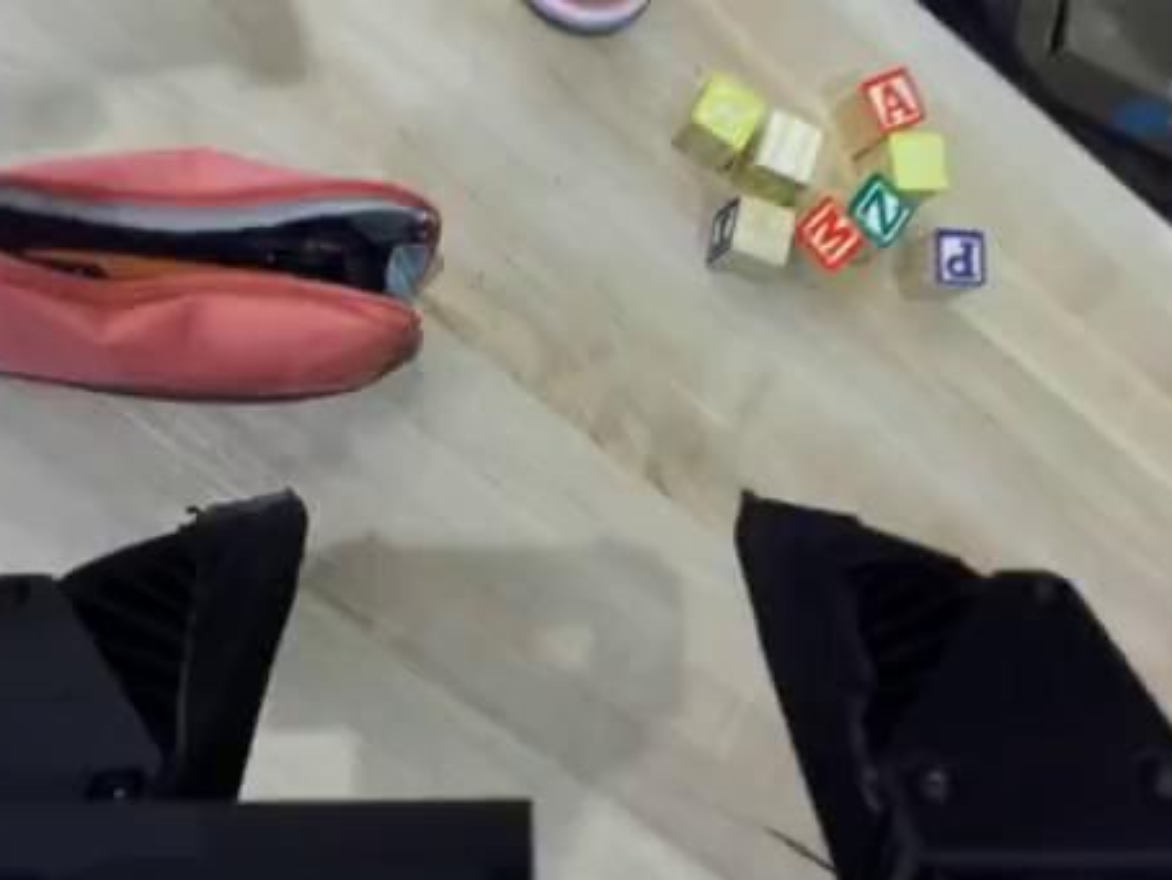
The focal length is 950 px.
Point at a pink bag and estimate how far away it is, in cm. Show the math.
Location: (153, 272)
Opposite edges: (119, 387), (121, 155)
Size in the image = √((121 - 119)² + (387 - 155)²) = 232 px
Real size ≈ 8.9 cm
Distance from the camera = focal length × real size / size in the image = 950 × 8.9 / 232 = 36.4 cm
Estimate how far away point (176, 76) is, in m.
0.435
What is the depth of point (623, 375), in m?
0.471
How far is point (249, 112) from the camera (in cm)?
44.1
